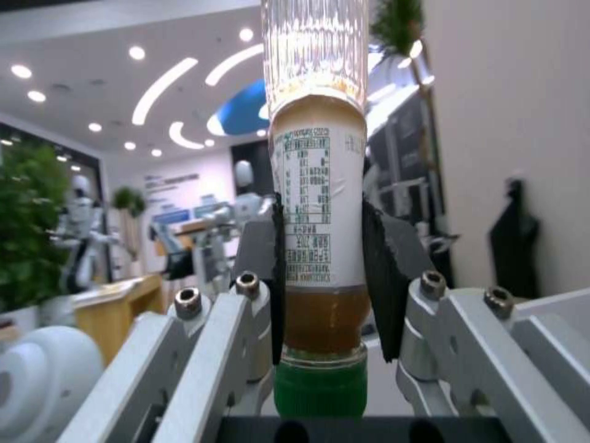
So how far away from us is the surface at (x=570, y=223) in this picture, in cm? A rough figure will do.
108 cm.
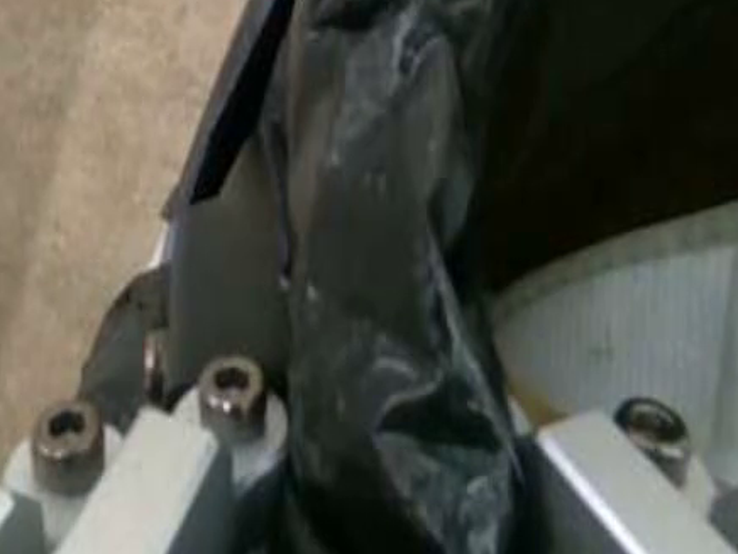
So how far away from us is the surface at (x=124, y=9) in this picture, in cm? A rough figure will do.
57 cm.
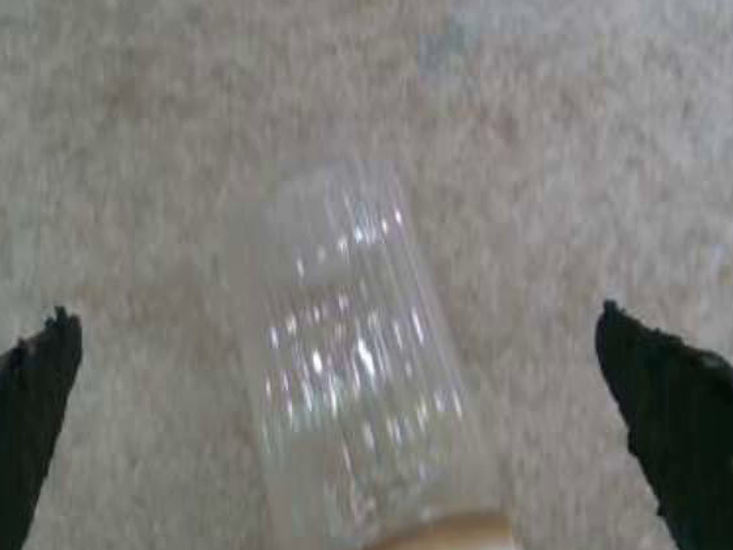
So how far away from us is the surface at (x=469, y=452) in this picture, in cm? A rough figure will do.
18 cm.
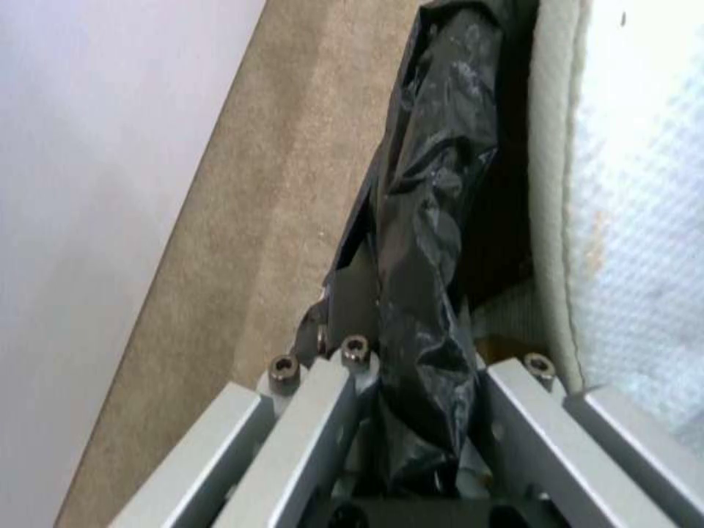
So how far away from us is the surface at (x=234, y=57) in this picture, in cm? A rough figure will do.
64 cm.
